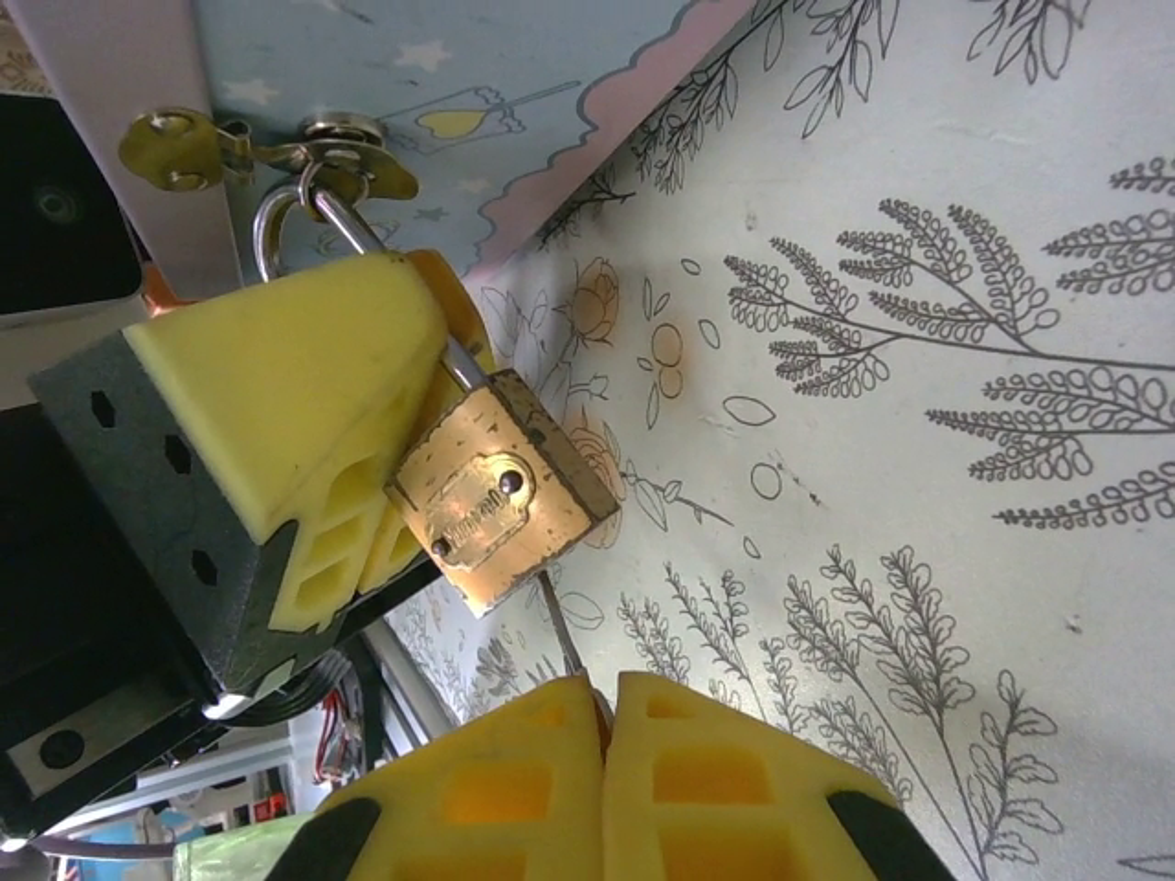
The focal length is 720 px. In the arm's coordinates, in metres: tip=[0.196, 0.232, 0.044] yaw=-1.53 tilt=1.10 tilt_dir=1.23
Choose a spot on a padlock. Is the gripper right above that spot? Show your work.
Padlock: pixel (500, 490)
Going straight down, the gripper lands at: (786, 660)
Error right in the picture ≈ -0.014 m
Error up in the picture ≈ 0.029 m
Picture right, in the arm's axes = (cos(yaw), sin(yaw)) = (cos(-1.53), sin(-1.53)) = (0.041, -0.999)
Picture up, in the arm's axes = (-sin(yaw), cos(yaw)) = (0.999, 0.041)
Move = error right × picture right + error up × picture up = -0.014 × (0.041, -0.999) + 0.029 × (0.999, 0.041) = (0.028, 0.015) m
Target = tip + move = (0.196, 0.232) + (0.028, 0.015) = (0.224, 0.247) m
Length of the move = √(0.028² + 0.015²) = 0.032 m
Lined up (within 0.02 m)? 0.032 ≥ 0.02, so no
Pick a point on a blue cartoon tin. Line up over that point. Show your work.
Blue cartoon tin: pixel (458, 55)
Going straight down, the gripper lands at: (786, 660)
Error right in the picture ≈ -0.014 m
Error up in the picture ≈ 0.086 m
Picture right, in the arm's axes = (cos(yaw), sin(yaw)) = (cos(-1.53), sin(-1.53)) = (0.041, -0.999)
Picture up, in the arm's axes = (-sin(yaw), cos(yaw)) = (0.999, 0.041)
Move = error right × picture right + error up × picture up = -0.014 × (0.041, -0.999) + 0.086 × (0.999, 0.041) = (0.085, 0.018) m
Target = tip + move = (0.196, 0.232) + (0.085, 0.018) = (0.281, 0.250) m
Length of the move = √(0.085² + 0.018²) = 0.087 m
Lined up to begin with (within 0.02 m)? 0.087 ≥ 0.02, so no
